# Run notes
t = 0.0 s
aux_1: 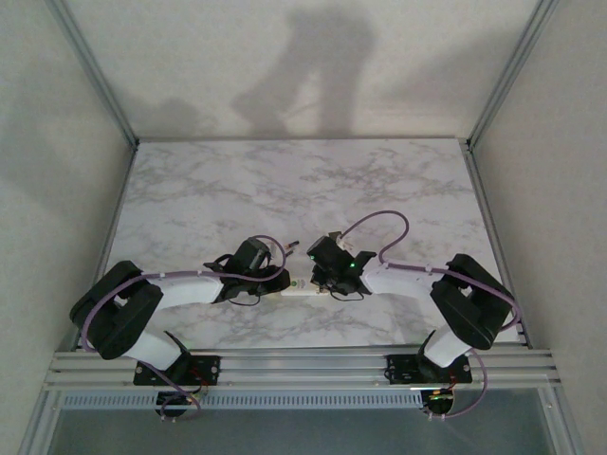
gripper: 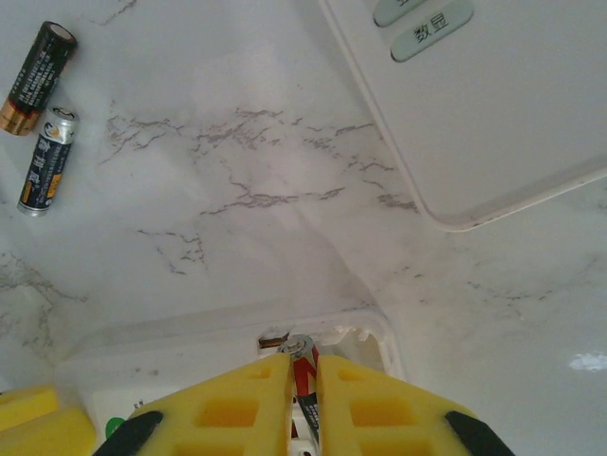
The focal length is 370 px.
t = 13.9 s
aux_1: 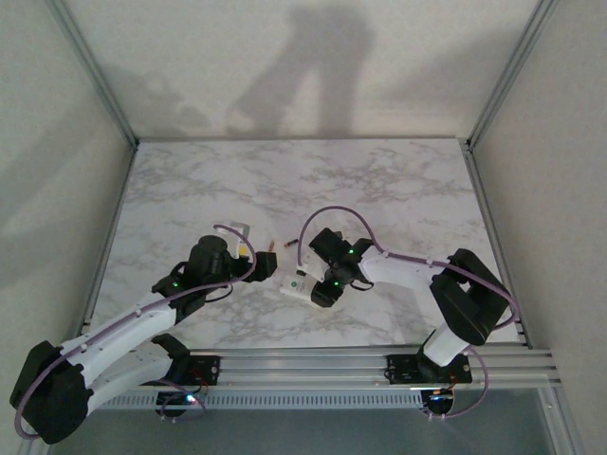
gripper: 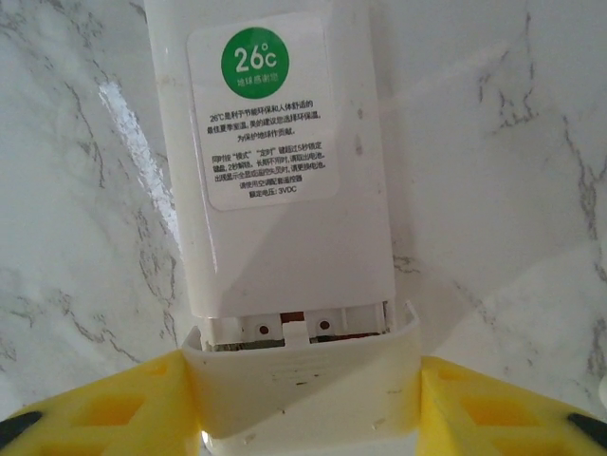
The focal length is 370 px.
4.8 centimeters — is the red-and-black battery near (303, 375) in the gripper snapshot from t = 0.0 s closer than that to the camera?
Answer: No
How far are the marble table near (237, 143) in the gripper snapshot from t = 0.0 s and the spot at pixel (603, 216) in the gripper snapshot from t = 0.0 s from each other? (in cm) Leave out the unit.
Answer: 9.2
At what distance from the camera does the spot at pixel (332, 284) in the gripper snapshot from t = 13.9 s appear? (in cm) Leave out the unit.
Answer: 8.9
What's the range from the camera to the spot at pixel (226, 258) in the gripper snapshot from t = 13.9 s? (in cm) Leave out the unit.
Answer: 9.1
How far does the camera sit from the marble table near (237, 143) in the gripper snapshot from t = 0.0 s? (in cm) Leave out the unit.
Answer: 11.0
